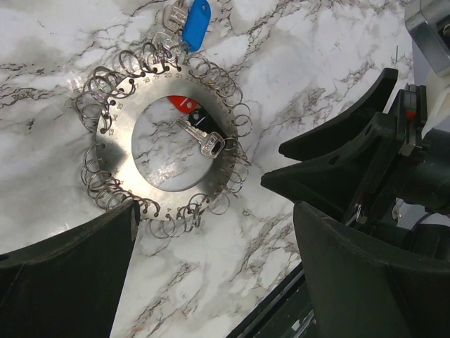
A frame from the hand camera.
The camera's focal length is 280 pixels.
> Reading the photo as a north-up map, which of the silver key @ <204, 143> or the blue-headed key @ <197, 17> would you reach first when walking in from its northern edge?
The blue-headed key.
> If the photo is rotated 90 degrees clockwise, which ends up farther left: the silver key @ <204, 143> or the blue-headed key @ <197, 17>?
The silver key.
